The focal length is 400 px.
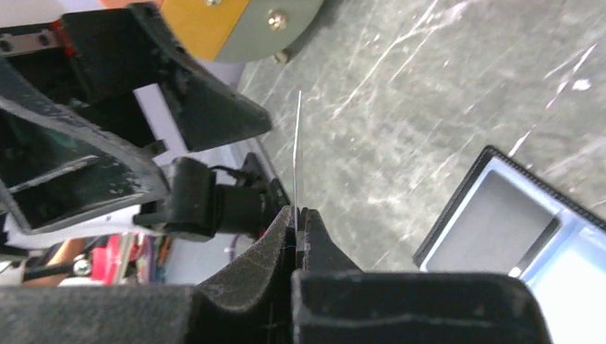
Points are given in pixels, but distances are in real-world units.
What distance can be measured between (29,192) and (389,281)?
20.7 cm

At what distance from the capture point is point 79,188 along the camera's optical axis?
18.7 centimetres

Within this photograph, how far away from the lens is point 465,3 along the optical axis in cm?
30.0

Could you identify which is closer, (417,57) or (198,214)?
(417,57)

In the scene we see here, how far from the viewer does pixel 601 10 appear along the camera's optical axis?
21.6cm

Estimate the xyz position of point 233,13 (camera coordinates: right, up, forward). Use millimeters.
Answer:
(-77, 176, 445)

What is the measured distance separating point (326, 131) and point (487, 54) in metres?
0.197

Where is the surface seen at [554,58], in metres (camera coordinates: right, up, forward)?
(0.153, 0.069, 0.235)

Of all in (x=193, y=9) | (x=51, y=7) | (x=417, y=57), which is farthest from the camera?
(x=193, y=9)

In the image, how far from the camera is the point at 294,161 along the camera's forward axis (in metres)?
0.491

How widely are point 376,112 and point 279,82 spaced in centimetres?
22.7

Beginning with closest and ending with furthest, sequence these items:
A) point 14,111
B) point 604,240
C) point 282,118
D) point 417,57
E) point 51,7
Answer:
1. point 14,111
2. point 604,240
3. point 51,7
4. point 417,57
5. point 282,118

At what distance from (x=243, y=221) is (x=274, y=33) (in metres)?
0.229

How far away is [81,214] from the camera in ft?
0.610

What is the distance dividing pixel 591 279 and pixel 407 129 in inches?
6.85

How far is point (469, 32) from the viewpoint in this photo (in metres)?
0.293

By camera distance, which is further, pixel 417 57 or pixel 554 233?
pixel 417 57

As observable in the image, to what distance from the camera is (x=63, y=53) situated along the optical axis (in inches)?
9.16

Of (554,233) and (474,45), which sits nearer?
(554,233)

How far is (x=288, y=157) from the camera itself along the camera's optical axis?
0.509 meters

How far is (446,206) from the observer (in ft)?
0.929

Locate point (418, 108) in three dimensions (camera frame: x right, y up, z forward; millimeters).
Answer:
(96, 52, 327)

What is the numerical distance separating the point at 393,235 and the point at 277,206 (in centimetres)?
20.4
